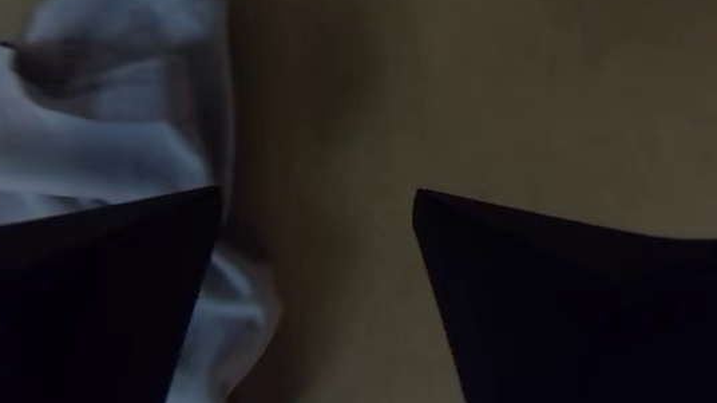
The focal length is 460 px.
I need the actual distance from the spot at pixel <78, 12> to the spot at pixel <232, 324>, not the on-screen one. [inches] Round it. ~6 inches
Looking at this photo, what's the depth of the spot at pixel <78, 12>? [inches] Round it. ~7 inches
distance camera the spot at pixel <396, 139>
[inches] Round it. ~8 inches
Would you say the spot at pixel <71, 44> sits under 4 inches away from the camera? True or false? False
